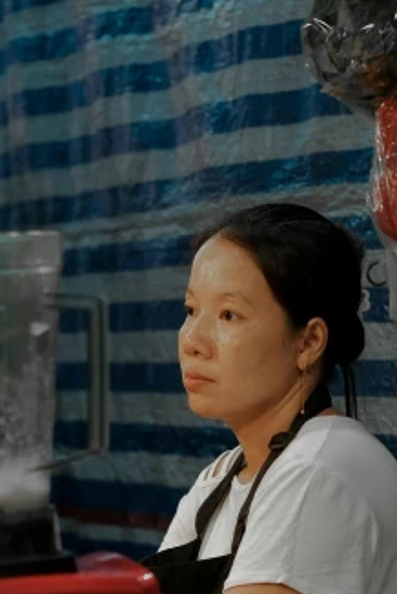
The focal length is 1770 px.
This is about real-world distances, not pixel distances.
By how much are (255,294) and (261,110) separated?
4.19ft

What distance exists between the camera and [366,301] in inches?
145

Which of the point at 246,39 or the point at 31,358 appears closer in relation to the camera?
the point at 31,358

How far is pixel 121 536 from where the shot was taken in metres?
4.69

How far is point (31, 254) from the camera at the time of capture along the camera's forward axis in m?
2.42

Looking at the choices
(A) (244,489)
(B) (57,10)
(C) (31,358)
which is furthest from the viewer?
(B) (57,10)

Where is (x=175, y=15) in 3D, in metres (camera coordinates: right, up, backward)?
(-0.06, 0.69, -4.41)

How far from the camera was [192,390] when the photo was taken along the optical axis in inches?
114

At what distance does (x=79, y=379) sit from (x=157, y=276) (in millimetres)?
605

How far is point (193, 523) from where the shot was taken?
9.98ft

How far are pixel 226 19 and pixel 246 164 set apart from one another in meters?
0.36

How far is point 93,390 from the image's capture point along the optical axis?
2.15 meters

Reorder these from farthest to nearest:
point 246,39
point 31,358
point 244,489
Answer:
1. point 246,39
2. point 244,489
3. point 31,358

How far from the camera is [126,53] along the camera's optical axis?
15.2 feet

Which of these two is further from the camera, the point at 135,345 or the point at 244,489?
the point at 135,345

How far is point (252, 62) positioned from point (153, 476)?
1.11m

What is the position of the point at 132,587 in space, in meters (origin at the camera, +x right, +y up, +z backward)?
(-0.07, -0.30, -1.80)

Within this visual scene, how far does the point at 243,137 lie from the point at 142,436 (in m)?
0.88

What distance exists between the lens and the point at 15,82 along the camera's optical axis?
5.13 metres

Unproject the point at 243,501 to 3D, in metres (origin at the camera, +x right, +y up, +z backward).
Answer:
(0.07, -0.33, -2.83)

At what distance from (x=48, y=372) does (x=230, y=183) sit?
74.0 inches

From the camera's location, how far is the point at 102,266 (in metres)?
4.74
